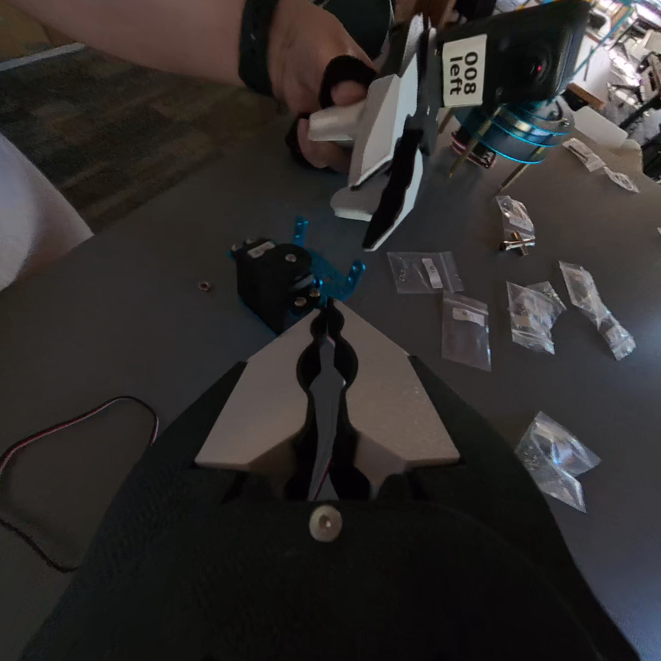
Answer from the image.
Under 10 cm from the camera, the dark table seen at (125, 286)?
no
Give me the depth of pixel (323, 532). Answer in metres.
0.053
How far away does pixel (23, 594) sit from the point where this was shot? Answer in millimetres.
106
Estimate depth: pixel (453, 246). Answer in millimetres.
261
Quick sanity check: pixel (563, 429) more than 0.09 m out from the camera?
yes
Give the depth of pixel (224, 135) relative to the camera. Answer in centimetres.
165.4
